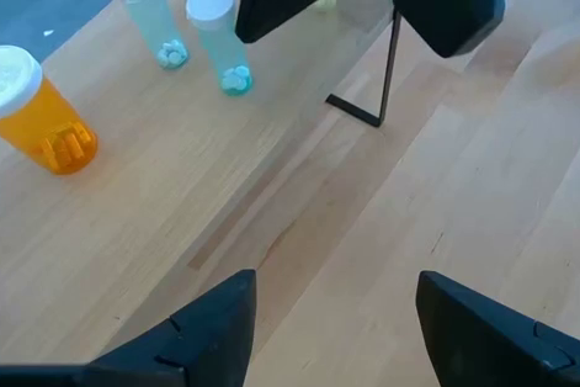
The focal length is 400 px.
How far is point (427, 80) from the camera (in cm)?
44.3
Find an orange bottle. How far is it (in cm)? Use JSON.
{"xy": [3, 91], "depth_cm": 20.4}
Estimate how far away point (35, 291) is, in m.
0.23
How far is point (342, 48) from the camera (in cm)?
27.7
